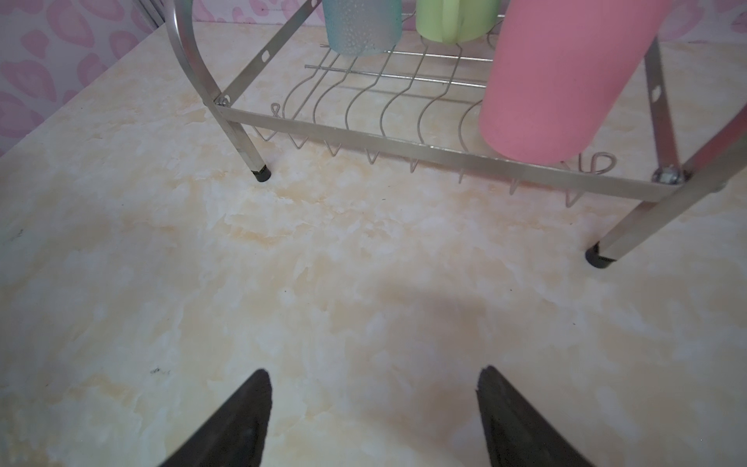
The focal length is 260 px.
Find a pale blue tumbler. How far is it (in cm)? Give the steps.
Location: (364, 23)
Opposite edges: (326, 27), (401, 27)
Apparent span = 401 - 326 = 75 px
Physical span: about 7.4 cm
Distance from the camera = focal length * physical span / apparent span = 260 * 7.4 / 75 = 25.7 cm
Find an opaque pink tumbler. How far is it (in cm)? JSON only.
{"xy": [572, 47], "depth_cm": 12.4}
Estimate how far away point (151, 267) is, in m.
0.247
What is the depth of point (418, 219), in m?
0.232
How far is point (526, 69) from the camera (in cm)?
14.3
